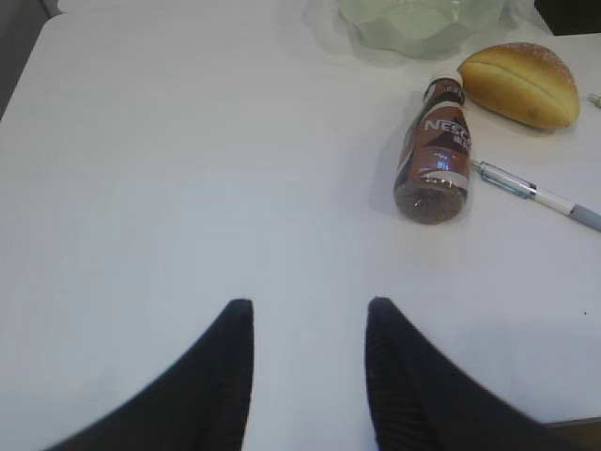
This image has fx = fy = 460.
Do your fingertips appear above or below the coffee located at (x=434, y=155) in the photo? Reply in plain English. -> In the photo, the fingertips are below the coffee located at (x=434, y=155).
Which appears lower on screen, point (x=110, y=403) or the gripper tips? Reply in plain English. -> Point (x=110, y=403) is lower in the photo.
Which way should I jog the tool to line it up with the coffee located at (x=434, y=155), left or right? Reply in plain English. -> Measured against the claw, the coffee located at (x=434, y=155) lies right.
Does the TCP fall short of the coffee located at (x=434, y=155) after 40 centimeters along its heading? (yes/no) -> no
